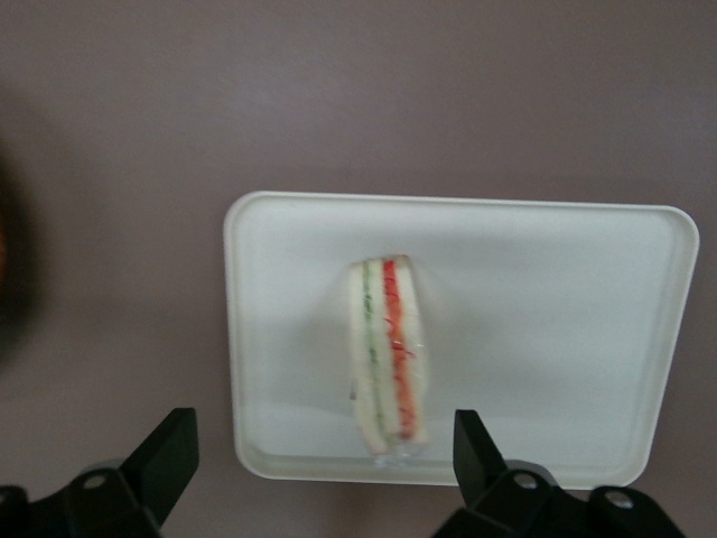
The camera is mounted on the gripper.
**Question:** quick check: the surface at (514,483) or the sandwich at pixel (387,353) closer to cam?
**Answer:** surface at (514,483)

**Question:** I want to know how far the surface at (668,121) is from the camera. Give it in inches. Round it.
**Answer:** 13

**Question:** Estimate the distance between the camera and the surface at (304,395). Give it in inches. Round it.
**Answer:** 16

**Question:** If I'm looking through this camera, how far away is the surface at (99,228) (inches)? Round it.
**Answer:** 14

